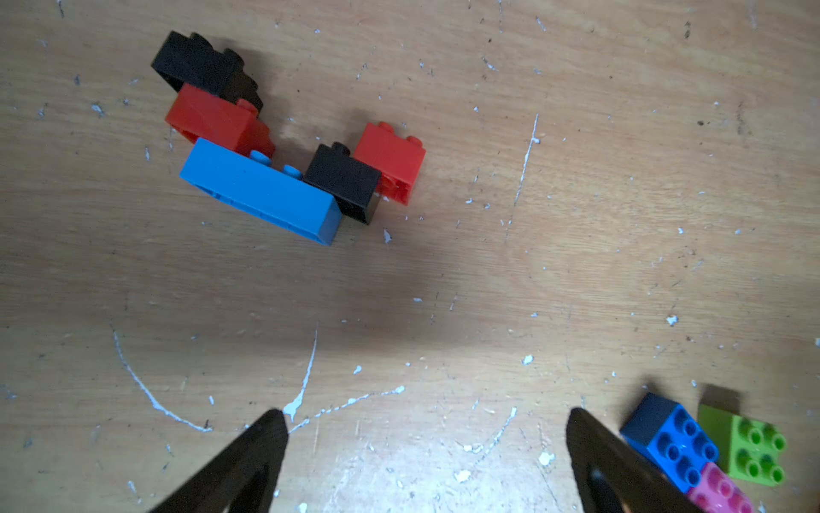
the blue brick located at (662, 431) z distance from camera (mm): 158
horizontal and vertical TCP correction for the blue brick located at (662, 431) (mm): right by 134; down by 62
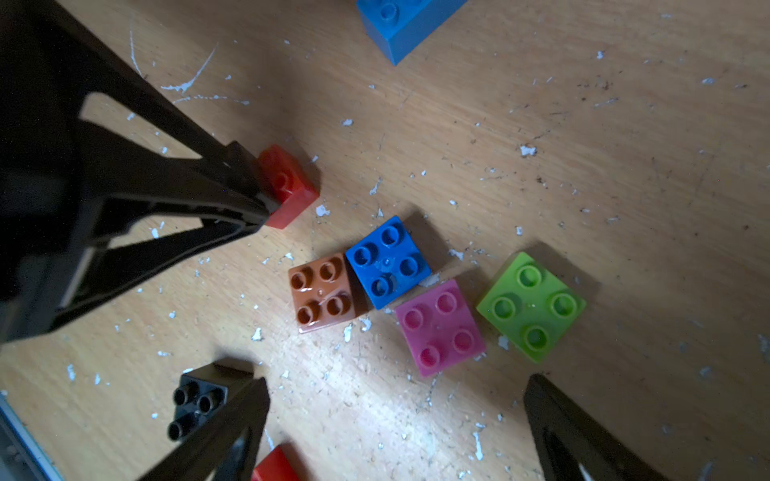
the orange brick located at (327, 303) z distance from camera (mm): 128
horizontal and vertical TCP correction for the pink square located at (437, 321) (mm): right by 21; up by 3
